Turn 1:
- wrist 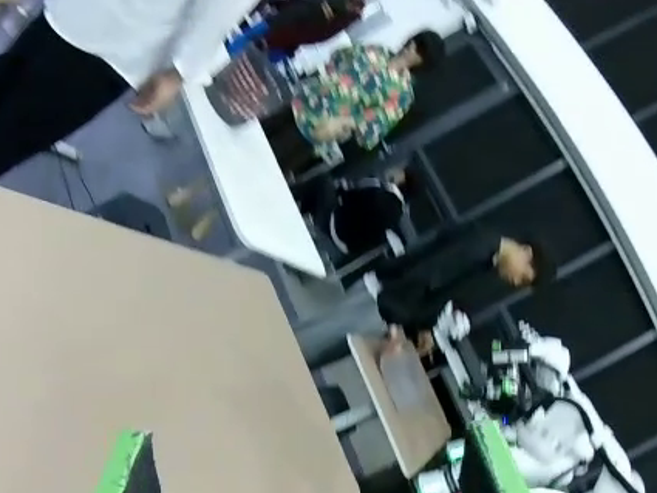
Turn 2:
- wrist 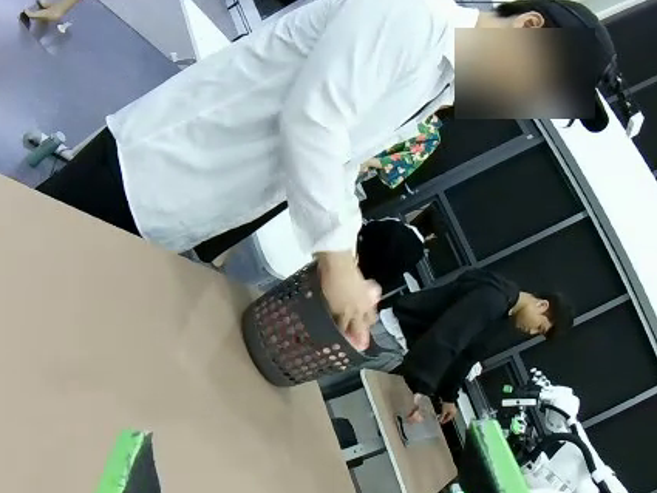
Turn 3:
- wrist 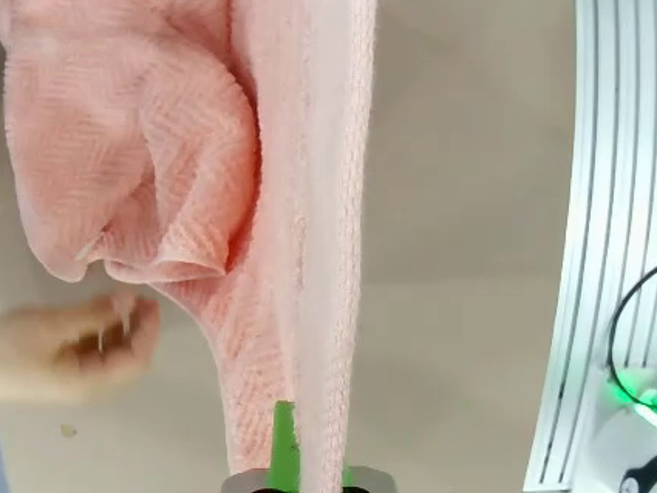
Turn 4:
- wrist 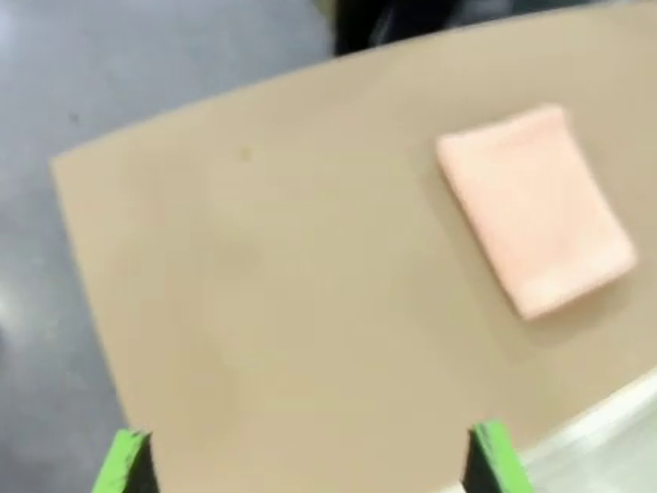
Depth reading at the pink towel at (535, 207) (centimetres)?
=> 69.8cm
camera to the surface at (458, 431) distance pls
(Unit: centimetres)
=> 65.5cm
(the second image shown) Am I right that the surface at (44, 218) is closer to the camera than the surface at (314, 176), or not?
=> yep
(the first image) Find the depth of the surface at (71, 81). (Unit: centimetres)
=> 111.9cm
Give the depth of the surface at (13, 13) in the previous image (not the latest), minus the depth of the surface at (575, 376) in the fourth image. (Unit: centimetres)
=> -23.1cm
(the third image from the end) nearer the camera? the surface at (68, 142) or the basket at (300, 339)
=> the basket at (300, 339)
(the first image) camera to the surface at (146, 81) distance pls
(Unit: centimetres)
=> 114.4cm
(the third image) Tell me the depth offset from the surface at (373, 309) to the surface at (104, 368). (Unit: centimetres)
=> -15.4cm
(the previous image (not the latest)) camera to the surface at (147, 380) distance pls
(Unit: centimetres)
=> 52.8cm
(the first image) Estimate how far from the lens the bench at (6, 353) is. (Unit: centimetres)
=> 54.1cm
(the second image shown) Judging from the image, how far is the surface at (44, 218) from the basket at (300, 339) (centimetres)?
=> 52.9cm
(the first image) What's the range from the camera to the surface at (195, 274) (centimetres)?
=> 104.6cm
